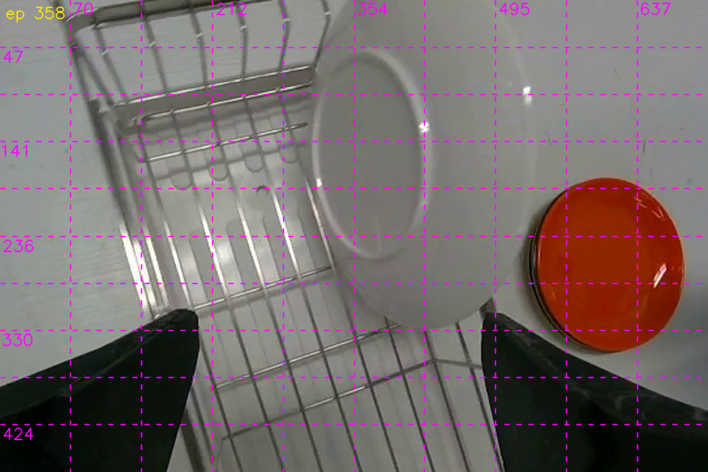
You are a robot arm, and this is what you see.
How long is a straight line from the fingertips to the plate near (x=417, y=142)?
0.119m

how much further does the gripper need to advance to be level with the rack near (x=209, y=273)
0.155m

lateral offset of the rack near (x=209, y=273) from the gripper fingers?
left: 0.105m

